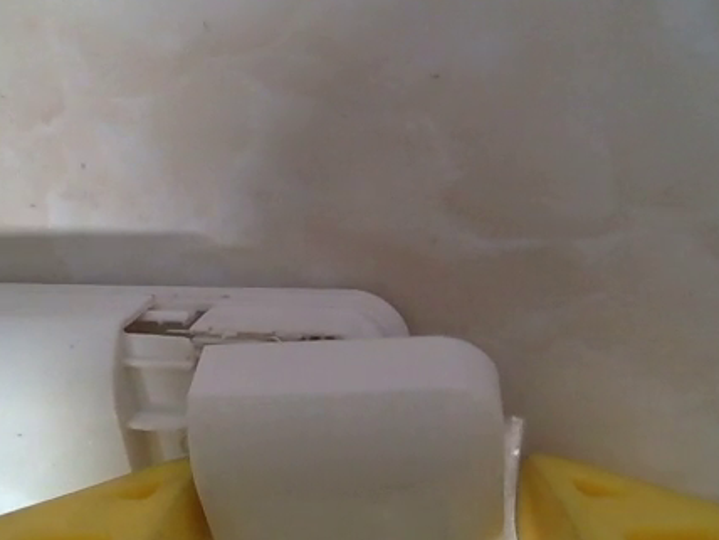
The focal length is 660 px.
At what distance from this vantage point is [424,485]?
77 millimetres

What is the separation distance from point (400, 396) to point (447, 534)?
19 mm

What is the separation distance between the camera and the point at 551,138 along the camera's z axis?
3.09 inches

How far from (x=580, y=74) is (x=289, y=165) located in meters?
0.038

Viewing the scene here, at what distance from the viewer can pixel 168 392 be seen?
0.088m

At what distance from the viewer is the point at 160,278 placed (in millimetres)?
100

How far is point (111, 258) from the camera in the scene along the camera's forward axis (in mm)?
101

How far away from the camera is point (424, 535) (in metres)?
0.081

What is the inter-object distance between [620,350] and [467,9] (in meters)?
0.047

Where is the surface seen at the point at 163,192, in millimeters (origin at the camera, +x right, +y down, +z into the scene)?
(-28, -11, 94)

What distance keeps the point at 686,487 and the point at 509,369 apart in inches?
1.14

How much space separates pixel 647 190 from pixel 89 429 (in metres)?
0.078

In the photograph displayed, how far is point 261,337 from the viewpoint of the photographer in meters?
0.087

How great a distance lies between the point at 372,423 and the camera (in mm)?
75

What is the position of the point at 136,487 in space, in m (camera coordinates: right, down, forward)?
(-0.027, 0.026, 0.082)

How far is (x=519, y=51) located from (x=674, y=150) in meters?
0.021

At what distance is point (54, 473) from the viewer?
9.5 cm

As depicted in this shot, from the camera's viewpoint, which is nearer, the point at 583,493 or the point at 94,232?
the point at 583,493

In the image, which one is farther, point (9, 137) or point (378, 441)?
point (9, 137)

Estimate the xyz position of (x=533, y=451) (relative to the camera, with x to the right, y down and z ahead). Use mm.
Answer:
(25, 26, 95)
